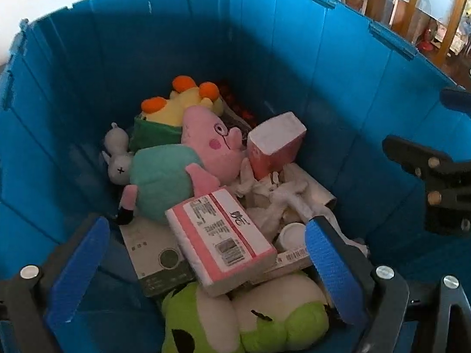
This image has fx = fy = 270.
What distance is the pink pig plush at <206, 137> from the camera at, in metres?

It's 0.378 m away.

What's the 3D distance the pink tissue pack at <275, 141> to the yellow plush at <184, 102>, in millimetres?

They're about 168 mm apart.

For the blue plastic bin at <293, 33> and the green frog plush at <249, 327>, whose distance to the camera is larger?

That's the blue plastic bin.

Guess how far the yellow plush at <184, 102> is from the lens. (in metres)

Around 0.443 m.

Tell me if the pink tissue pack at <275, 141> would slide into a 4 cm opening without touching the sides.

no

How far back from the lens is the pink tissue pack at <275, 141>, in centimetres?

Estimated at 36.5 cm.

